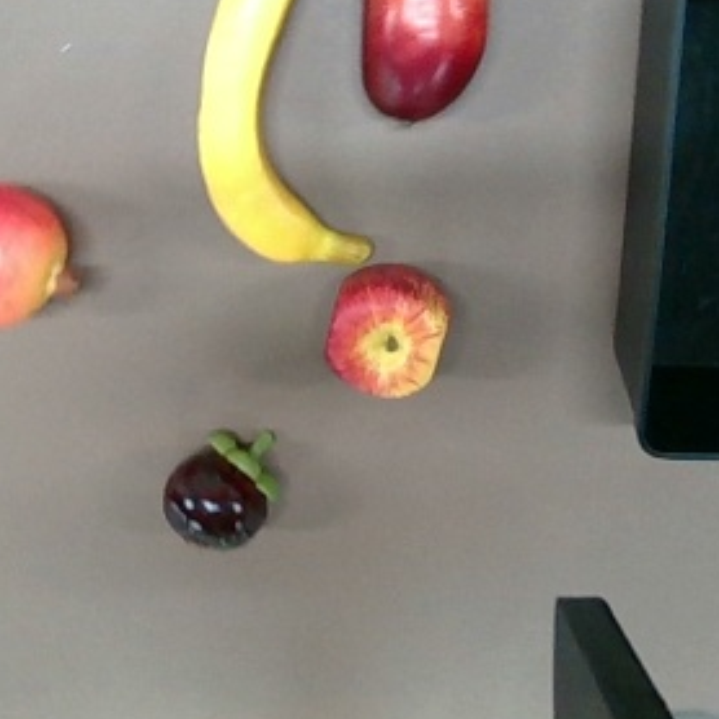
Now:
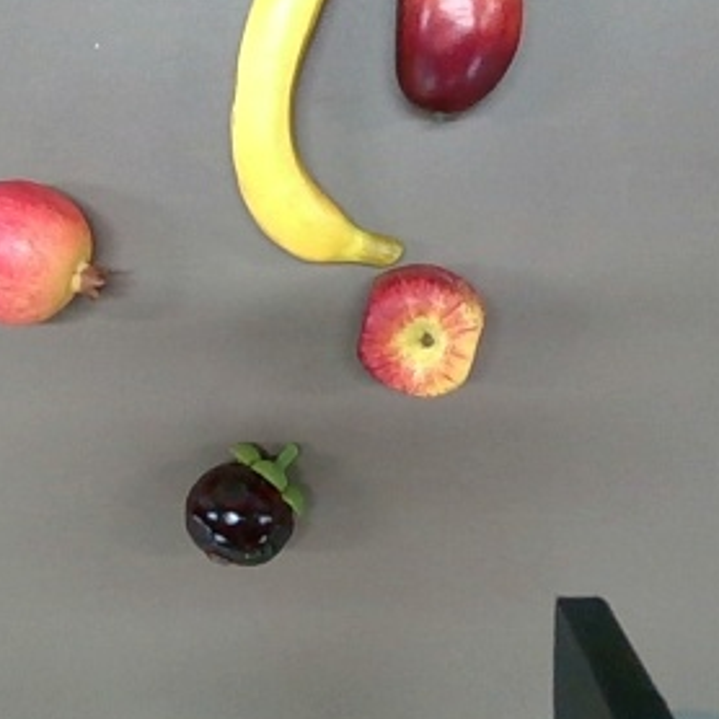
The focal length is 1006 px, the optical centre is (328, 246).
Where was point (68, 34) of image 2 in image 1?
[37, 36]
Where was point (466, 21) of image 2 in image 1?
[430, 33]
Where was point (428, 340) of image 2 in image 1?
[392, 344]
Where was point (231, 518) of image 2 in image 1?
[207, 507]
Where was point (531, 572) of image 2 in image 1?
[498, 552]
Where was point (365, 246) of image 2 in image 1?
[334, 247]
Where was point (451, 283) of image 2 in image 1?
[416, 287]
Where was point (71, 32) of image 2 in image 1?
[39, 33]
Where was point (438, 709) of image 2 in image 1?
[409, 677]
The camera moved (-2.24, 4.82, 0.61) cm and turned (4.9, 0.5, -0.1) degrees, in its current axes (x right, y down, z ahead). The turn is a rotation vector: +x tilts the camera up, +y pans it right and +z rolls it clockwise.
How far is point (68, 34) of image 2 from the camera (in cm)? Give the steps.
In image 1: (37, 36)
Lens distortion: small
With the camera's turn undone = (37, 36) rotated by (-4.9, -0.5, 0.1) degrees = (32, 123)
Disparity in y = 123 − 34 = 89 px
Pixels from centre = 123 − 246 = -123 px
Depth = (focal length × move down − pixels from centre × move ahead) ÷ disparity = (1006 × 4.82 − (-123) × 0.61) ÷ 89 = (4848.92 − (-75.03)) ÷ 89 = 4923.95 ÷ 89 = 55.3 cm
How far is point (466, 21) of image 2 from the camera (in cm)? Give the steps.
In image 1: (430, 33)
Lens distortion: small
With the camera's turn undone = (430, 33) rotated by (-4.9, -0.5, 0.1) degrees = (420, 122)
Disparity in y = 122 − 21 = 101 px
Pixels from centre = 122 − 246 = -124 px
Depth = (focal length × move down − pixels from centre × move ahead) ÷ disparity = (1006 × 4.82 − (-124) × 0.61) ÷ 101 = (4848.92 − (-75.64)) ÷ 101 = 4924.56 ÷ 101 = 48.8 cm
